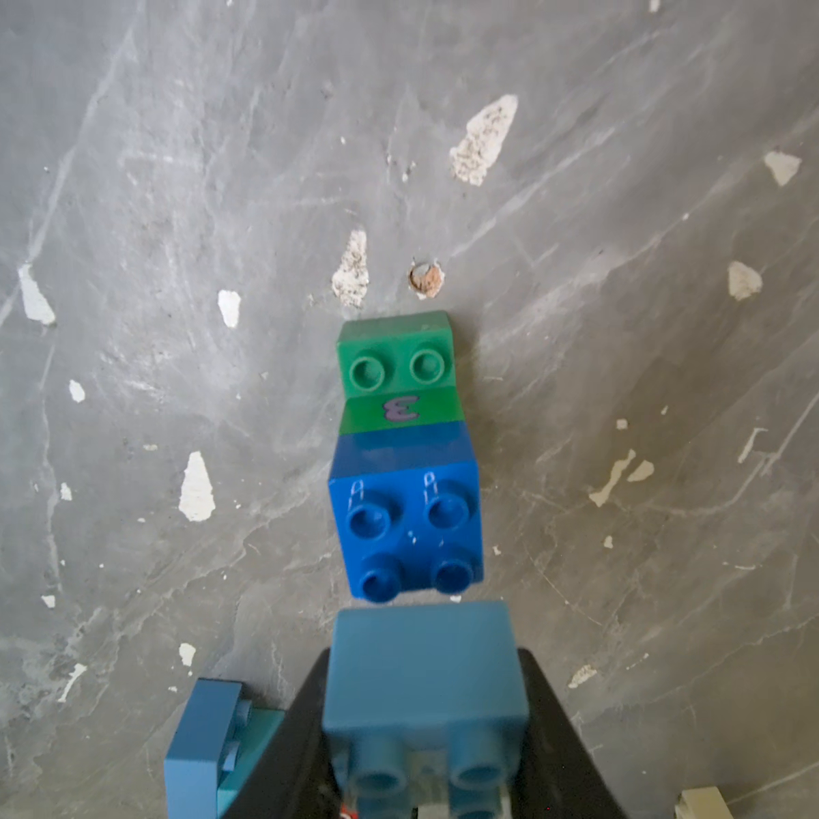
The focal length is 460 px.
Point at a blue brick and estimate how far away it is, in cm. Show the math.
Pixel: (406, 493)
Endpoints: (336, 521), (479, 504)
Apparent size = √((479 - 336)² + (521 - 504)²) = 144 px
Real size ≈ 3.3 cm
Depth = focal length × real size / apparent size = 460 × 3.3 / 144 = 10.5 cm
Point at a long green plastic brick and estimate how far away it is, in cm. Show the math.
Pixel: (397, 353)
Endpoints: (339, 361), (453, 348)
Apparent size = √((453 - 339)² + (361 - 348)²) = 115 px
Real size ≈ 3.2 cm
Depth = focal length × real size / apparent size = 460 × 3.2 / 115 = 12.8 cm
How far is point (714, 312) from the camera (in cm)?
14.8
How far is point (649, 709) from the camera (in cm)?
22.6
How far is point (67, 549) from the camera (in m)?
0.170
